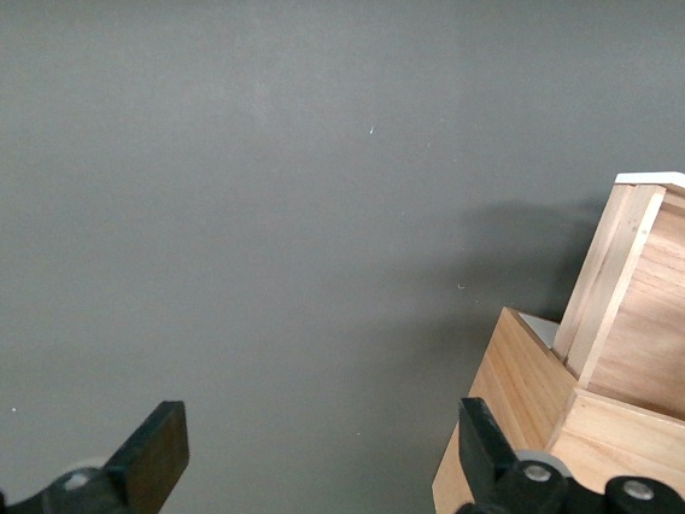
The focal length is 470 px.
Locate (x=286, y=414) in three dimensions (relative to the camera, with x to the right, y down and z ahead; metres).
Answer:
(-0.071, 0.201, 0.600)

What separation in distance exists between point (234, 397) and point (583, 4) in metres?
0.600

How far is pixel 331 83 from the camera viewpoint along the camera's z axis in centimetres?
50.8

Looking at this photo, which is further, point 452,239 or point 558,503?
point 452,239

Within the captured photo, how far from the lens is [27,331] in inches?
23.68

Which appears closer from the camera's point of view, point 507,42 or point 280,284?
point 507,42

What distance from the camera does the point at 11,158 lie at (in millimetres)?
553

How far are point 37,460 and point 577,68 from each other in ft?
2.730

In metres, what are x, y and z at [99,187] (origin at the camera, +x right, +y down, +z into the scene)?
(-0.285, -0.082, 0.553)

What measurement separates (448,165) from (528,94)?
0.113m

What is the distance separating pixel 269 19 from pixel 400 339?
0.390 metres

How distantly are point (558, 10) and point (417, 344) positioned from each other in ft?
1.302

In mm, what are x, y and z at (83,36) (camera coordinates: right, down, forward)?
(-285, -243, 517)

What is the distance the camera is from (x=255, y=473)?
62.3 cm

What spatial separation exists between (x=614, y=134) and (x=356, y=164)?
283mm

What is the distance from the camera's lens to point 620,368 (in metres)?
0.427

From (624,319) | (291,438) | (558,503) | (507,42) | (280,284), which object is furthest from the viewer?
(291,438)

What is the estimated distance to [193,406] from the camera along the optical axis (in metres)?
0.608

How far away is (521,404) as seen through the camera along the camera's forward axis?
422 millimetres

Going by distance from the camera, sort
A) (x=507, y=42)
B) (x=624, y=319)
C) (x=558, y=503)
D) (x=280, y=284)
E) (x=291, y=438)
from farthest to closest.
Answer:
1. (x=291, y=438)
2. (x=280, y=284)
3. (x=507, y=42)
4. (x=624, y=319)
5. (x=558, y=503)

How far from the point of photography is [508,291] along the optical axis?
1.779ft

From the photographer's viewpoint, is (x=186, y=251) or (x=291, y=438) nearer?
(x=186, y=251)

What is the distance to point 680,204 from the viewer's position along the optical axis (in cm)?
36.5
